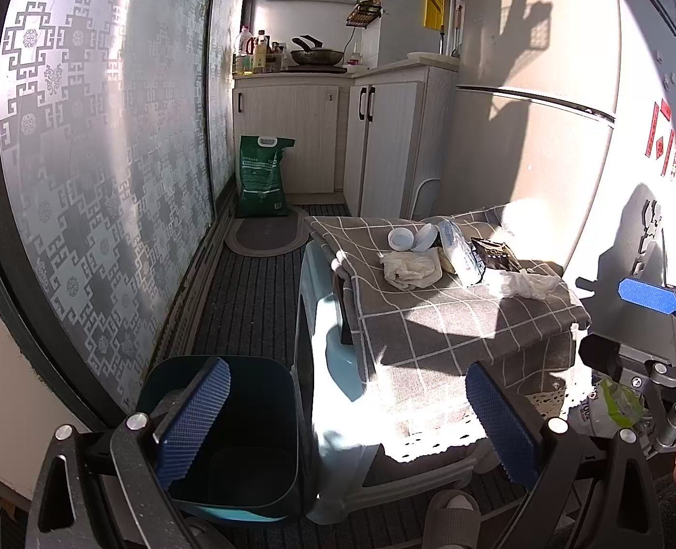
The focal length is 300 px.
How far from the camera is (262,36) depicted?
1103 millimetres

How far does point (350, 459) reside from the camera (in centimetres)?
27.6

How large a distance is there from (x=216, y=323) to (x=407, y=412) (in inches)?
29.39

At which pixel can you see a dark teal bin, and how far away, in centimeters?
[242, 425], 48.9 centimeters

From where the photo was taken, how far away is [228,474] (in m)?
0.459

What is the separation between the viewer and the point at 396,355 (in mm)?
211

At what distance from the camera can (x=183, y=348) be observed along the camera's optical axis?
2.228ft

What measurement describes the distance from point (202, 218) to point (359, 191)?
0.626 meters

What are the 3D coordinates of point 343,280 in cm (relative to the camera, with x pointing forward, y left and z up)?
(26.6, -0.5, -0.5)

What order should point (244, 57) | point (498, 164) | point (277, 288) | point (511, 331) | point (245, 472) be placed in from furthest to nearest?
point (244, 57) → point (277, 288) → point (245, 472) → point (498, 164) → point (511, 331)

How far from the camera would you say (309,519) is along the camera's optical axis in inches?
16.01

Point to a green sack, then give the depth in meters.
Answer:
(264,175), 1.361 meters

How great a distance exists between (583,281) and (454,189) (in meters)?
0.342

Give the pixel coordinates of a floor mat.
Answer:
(266, 238)

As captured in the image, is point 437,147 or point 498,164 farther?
point 437,147

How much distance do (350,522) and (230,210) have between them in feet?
4.353

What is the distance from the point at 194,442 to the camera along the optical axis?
0.260 ft

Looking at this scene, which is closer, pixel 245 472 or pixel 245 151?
pixel 245 472

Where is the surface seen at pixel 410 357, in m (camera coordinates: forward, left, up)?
(0.212, -0.054, -0.063)

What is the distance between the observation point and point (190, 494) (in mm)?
360
